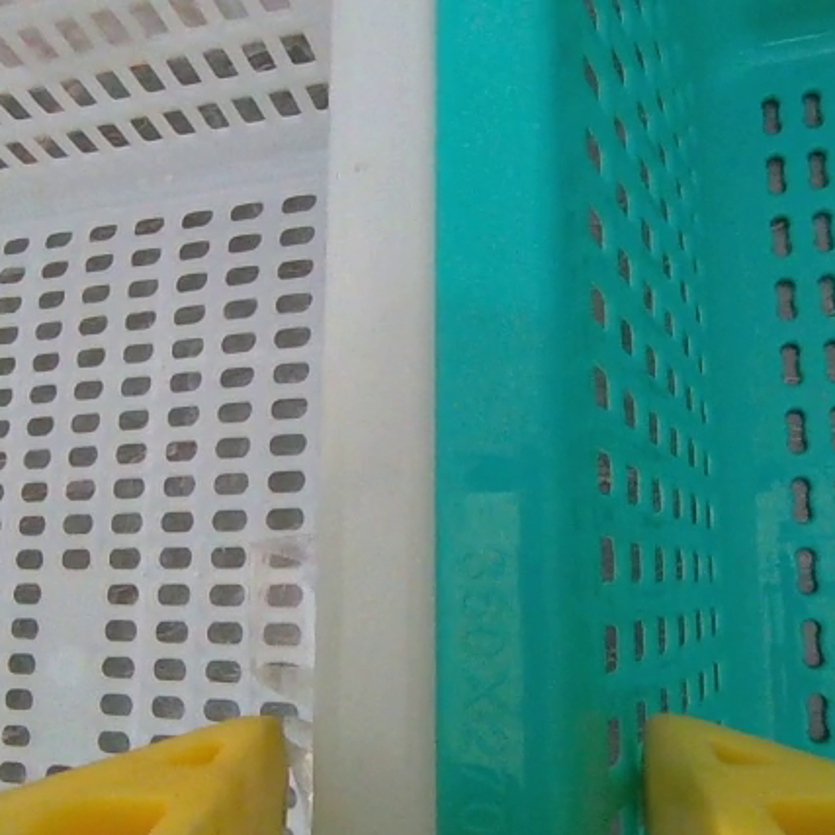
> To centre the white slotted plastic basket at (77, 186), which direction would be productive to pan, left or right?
Left
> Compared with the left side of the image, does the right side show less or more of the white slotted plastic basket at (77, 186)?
Less
